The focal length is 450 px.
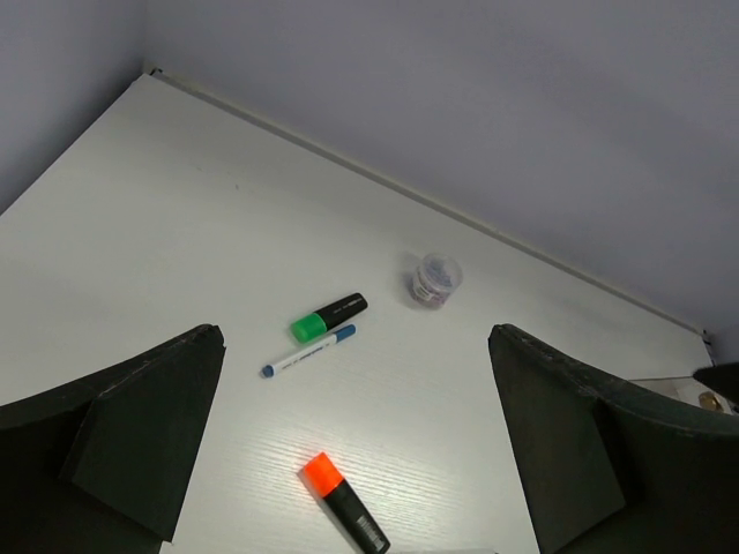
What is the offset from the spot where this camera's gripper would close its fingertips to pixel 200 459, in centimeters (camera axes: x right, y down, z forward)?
(-14.3, 13.6, 23.7)

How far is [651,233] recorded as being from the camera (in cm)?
76.7

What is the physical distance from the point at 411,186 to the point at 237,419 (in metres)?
0.484

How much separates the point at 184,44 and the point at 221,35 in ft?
0.198

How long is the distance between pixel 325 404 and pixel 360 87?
1.461 feet

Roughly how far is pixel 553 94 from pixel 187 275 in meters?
0.528

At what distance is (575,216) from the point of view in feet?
2.498

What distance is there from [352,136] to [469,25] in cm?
22.9

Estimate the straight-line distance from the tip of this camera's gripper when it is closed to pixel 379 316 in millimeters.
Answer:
414

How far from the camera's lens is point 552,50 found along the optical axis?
0.572 meters

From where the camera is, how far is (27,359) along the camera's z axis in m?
0.370

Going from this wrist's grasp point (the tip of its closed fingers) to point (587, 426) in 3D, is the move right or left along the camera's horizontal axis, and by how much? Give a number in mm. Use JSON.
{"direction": "right", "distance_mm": 46}

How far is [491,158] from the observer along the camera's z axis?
2.302ft

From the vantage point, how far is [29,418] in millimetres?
73

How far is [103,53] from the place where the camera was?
0.544 meters

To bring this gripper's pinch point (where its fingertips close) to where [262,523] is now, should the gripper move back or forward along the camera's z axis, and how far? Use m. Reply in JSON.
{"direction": "forward", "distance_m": 0.231}

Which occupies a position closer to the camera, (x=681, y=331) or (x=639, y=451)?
(x=639, y=451)

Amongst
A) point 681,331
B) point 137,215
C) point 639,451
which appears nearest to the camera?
point 639,451

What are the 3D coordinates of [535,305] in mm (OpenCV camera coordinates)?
(257, 34, 715)

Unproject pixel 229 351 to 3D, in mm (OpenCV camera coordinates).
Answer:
(-144, 68, 452)

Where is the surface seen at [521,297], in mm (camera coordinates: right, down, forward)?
(234, 21, 710)

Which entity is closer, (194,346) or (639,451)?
(639,451)

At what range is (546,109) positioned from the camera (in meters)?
0.631

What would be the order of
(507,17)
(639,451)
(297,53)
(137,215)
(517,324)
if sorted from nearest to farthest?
1. (639,451)
2. (137,215)
3. (507,17)
4. (297,53)
5. (517,324)

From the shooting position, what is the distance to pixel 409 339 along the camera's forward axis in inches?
22.20

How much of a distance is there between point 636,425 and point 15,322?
0.467 m

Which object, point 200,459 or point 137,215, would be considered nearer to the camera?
point 200,459
